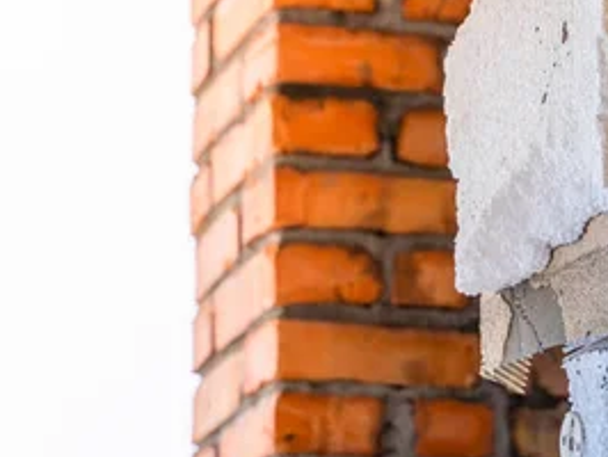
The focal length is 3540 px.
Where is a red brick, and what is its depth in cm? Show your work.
Position in the image: (360, 355)
Edges: (245, 350), (478, 359)
Apparent span = √((478 − 245)² + (359 − 350)²) = 233 px
Real span ≈ 23.5 cm
Distance from the camera = focal length × real span / apparent span = 3540 × 23.5 / 233 = 357.0 cm
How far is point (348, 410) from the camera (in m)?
3.538
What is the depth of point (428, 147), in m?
3.646
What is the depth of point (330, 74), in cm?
361.9
